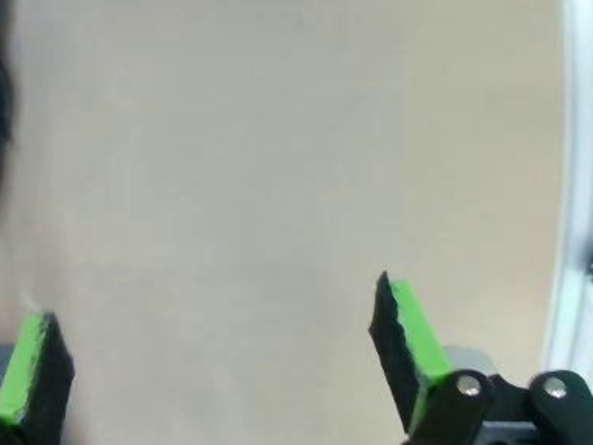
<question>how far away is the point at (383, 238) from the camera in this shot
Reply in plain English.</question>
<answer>It's 31.7 centimetres away.</answer>
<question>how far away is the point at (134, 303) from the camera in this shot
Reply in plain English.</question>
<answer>It's 30.7 centimetres away.</answer>
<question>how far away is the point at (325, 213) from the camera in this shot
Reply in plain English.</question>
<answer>It's 30.9 centimetres away.</answer>
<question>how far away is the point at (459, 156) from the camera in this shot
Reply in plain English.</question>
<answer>It's 31.2 centimetres away.</answer>
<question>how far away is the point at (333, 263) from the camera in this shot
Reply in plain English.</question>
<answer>It's 31.7 centimetres away.</answer>
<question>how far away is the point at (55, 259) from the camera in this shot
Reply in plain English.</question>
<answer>It's 29.5 centimetres away.</answer>
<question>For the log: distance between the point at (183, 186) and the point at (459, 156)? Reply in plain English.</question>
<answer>Roughly 15.5 centimetres in a straight line.</answer>
